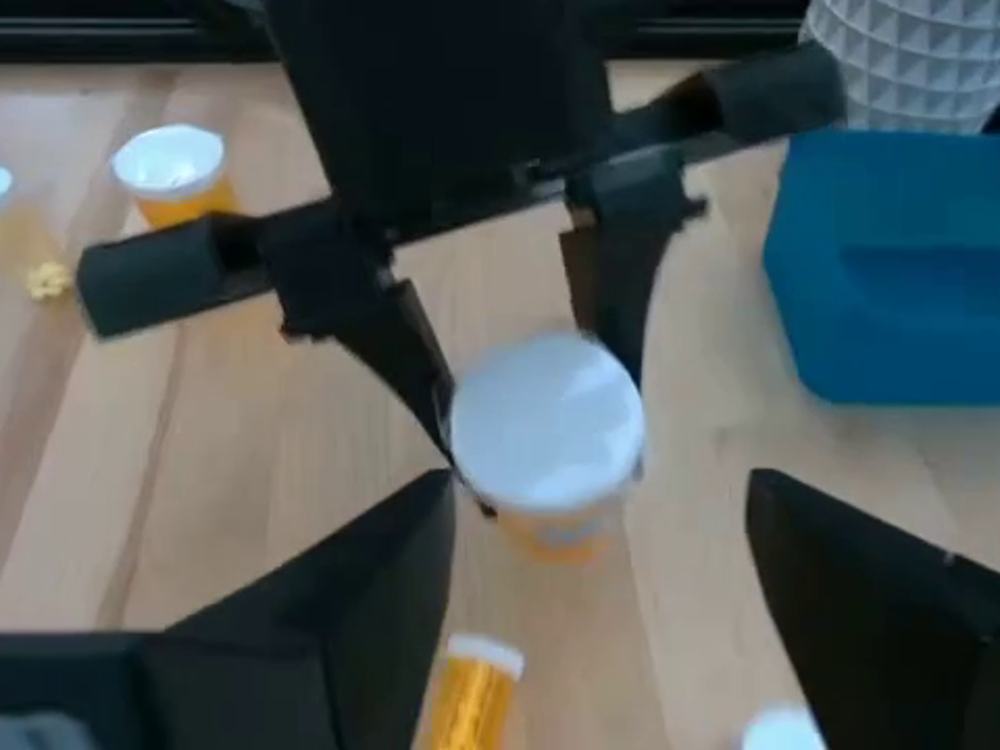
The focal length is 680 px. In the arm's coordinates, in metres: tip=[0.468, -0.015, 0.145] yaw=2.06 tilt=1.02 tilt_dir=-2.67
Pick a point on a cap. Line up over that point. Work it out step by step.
Cap: pixel (551, 426)
Going straight down, the gripper lands at: (546, 707)
Offset right in the picture ≈ -0.006 m
Offset up in the picture ≈ 0.036 m
Picture right, in the arm's axes = (cos(yaw), sin(yaw)) = (cos(2.06), sin(2.06)) = (-0.470, 0.883)
Picture up, in the arm's axes = (-sin(yaw), cos(yaw)) = (-0.883, -0.470)
Move = offset right × picture right + offset up × picture up = -0.006 × (-0.470, 0.883) + 0.036 × (-0.883, -0.470) = (-0.029, -0.022) m
Target = tip + move = (0.468, -0.015) + (-0.029, -0.022) = (0.439, -0.037) m
Distance to move = √((-0.029)² + (-0.022)²) = 0.036 m
Lined up before moving (within 0.02 m)? 0.036 ≥ 0.02, so no
